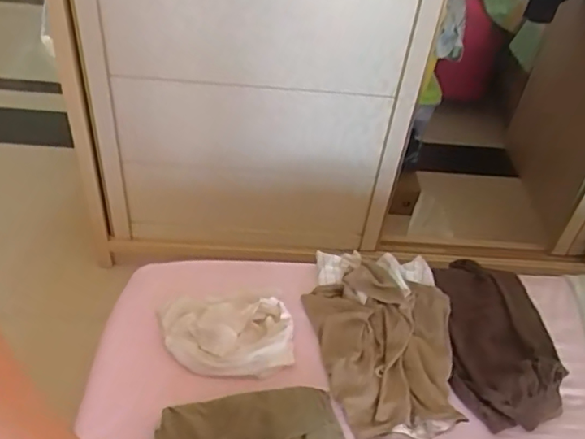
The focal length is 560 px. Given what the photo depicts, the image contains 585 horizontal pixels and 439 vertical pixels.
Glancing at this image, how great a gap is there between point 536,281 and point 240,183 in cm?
77.5

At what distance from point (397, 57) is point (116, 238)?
0.913m

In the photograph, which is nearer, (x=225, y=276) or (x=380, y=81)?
(x=225, y=276)

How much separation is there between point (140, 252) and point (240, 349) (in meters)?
0.770

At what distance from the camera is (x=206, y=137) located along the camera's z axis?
141.9 cm

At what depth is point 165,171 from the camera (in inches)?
58.02

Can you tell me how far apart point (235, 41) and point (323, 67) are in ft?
0.710

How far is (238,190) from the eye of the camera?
1.530 metres

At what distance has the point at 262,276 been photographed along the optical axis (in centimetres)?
109.8

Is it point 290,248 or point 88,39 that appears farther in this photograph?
point 290,248

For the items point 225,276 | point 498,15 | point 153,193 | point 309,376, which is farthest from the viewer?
point 498,15

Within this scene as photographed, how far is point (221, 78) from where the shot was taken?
1295mm

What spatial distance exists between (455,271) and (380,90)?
0.458 meters

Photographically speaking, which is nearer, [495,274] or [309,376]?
[309,376]

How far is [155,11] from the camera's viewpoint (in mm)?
1173

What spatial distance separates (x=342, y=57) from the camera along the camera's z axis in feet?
4.220

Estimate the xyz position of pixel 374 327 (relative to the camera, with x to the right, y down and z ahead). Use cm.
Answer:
(15.2, 19.8, 102.5)

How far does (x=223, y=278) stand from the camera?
110.7 centimetres

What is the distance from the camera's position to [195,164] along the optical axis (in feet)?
4.815

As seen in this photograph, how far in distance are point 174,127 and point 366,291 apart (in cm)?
64.9

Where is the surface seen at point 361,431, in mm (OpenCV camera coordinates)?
(109, 333, 876)

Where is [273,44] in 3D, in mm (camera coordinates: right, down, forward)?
(-42, -388, 1232)

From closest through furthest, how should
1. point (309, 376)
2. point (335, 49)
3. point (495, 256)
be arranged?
point (309, 376) < point (335, 49) < point (495, 256)
